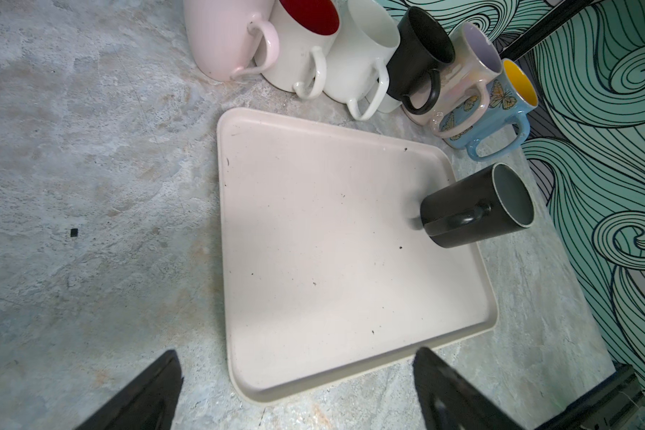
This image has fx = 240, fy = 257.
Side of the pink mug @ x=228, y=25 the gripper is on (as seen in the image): right
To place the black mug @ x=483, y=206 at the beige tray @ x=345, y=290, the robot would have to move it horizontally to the left in the image.
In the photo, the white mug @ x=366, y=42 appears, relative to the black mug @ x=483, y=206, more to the left.
